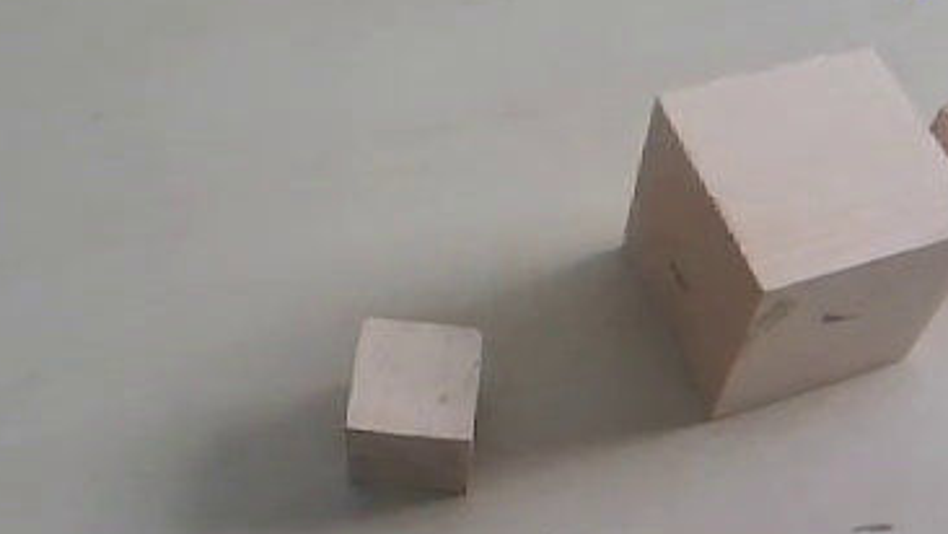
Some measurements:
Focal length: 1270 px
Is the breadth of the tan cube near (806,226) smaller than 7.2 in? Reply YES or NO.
YES.
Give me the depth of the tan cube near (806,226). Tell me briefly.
Roughly 15.0 in from the viewpoint.
